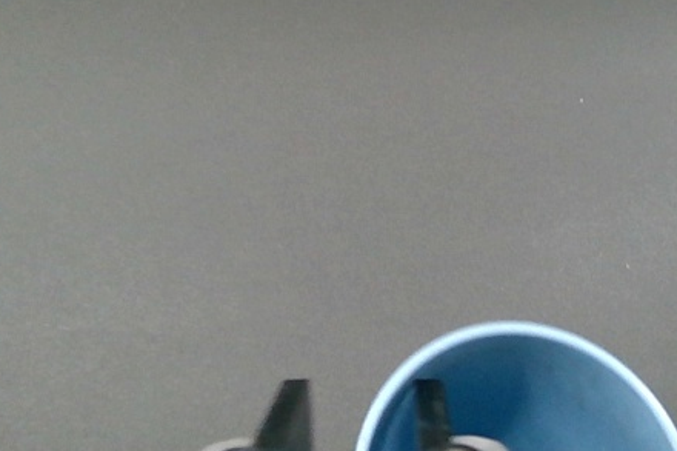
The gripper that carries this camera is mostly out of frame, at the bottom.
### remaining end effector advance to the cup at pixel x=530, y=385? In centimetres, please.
The cup at pixel x=530, y=385: 1.6 cm.

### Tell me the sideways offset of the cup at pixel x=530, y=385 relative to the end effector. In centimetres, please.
I'd say 4.9 cm to the right.

